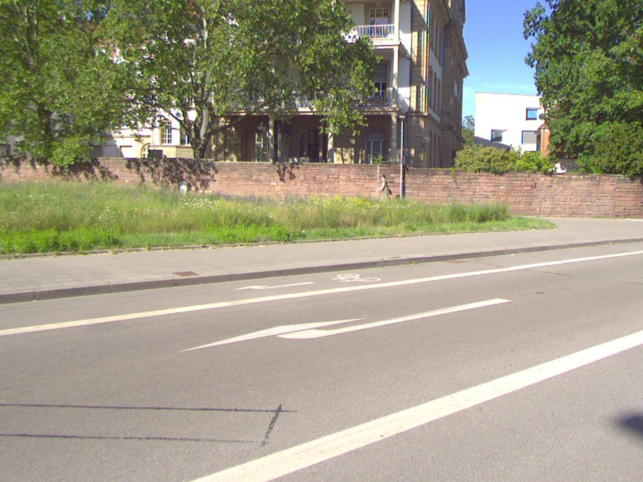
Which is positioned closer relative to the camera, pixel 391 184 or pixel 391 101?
pixel 391 184

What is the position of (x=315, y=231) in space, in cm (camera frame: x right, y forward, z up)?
(-15, 1568, 26)

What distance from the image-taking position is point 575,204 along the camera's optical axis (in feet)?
99.7

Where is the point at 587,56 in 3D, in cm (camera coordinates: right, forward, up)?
(1476, 3164, 980)

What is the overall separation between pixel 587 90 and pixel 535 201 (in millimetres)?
8980

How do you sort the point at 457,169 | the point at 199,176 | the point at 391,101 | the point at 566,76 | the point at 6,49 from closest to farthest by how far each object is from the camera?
the point at 457,169 < the point at 199,176 < the point at 6,49 < the point at 566,76 < the point at 391,101

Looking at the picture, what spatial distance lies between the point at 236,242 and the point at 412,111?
30.5 meters

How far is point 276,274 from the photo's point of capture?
1060 cm

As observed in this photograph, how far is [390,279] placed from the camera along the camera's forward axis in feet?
33.7

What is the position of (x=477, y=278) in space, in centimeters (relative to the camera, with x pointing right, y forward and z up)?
(274, 1034, -63)

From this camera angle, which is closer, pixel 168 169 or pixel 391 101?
pixel 168 169

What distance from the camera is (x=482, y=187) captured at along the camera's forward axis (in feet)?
97.3

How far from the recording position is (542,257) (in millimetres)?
13788

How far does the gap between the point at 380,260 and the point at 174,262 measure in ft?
13.5

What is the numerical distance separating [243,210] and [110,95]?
16950mm

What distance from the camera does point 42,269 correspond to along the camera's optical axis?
31.4 feet

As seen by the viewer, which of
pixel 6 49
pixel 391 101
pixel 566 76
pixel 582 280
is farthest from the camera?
pixel 391 101

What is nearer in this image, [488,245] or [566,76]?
[488,245]

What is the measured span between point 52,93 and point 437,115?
2986cm

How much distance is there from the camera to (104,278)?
358 inches

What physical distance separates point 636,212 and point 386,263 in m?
25.2

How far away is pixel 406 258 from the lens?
1270 cm

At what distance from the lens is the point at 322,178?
3055 cm
